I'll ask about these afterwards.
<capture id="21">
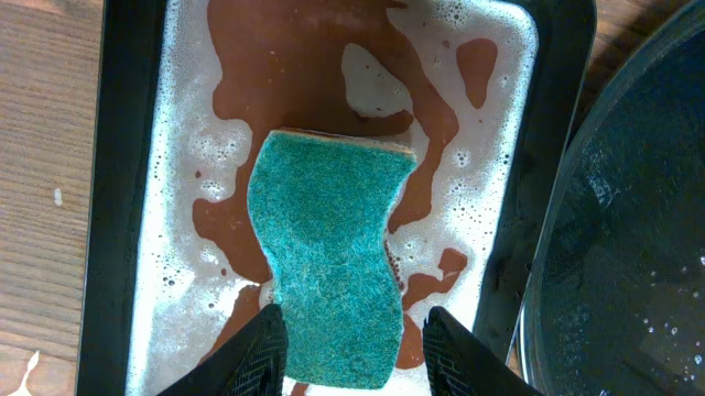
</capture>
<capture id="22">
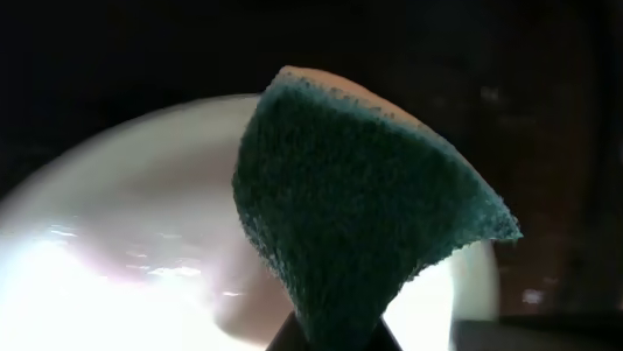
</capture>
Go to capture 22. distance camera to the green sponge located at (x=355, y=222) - 8 centimeters
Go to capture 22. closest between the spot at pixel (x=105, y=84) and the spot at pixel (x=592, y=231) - The spot at pixel (x=105, y=84)
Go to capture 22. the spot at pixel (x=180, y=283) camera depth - 12 centimeters
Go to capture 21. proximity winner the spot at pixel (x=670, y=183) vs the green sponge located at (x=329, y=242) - The green sponge located at (x=329, y=242)
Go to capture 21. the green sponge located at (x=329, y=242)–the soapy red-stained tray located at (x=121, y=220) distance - 10 centimeters
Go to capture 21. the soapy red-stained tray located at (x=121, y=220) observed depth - 17 centimeters
